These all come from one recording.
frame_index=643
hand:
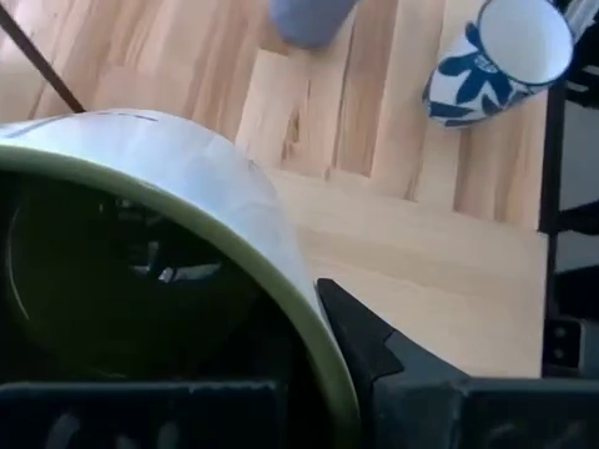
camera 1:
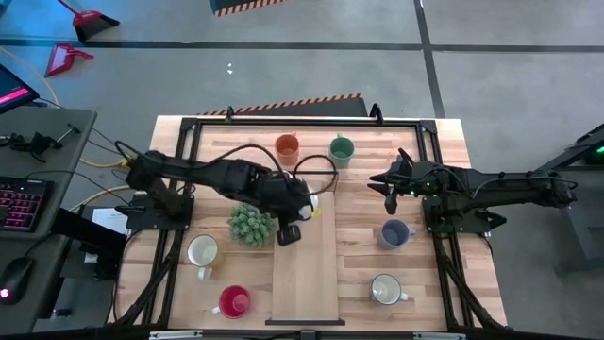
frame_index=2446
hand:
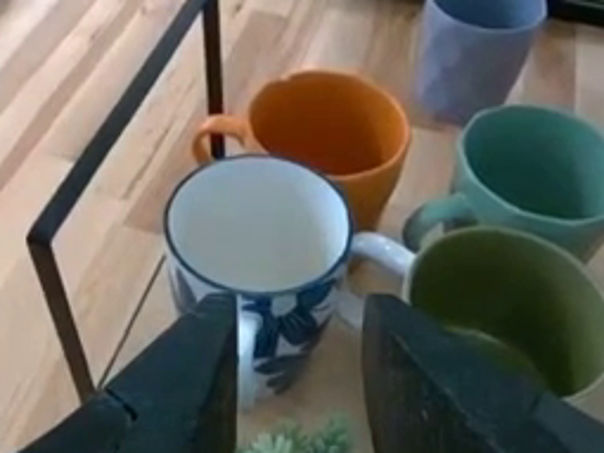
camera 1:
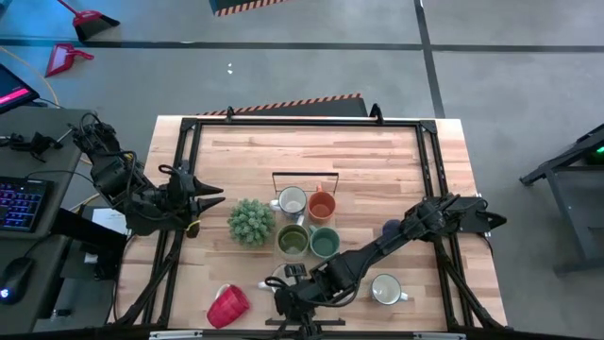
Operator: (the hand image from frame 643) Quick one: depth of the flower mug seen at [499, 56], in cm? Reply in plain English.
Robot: It's about 32.1 cm away.
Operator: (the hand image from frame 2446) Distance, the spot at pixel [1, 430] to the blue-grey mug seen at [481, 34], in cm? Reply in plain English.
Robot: Close to 41.3 cm.
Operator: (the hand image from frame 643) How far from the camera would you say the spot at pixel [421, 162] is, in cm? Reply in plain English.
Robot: 41.0 cm, roughly.
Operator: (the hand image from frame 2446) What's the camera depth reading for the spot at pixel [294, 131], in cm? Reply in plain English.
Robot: It's about 44.9 cm away.
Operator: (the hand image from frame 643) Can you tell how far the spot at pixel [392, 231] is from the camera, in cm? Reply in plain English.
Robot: Around 34.2 cm.
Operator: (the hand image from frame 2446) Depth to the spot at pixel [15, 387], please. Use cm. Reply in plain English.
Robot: Around 44.3 cm.
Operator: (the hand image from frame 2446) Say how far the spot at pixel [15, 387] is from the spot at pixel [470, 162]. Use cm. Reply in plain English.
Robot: About 29.3 cm.
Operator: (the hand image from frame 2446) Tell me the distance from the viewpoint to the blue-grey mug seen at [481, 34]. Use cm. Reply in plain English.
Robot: The camera is 55.7 cm from the blue-grey mug seen at [481, 34].
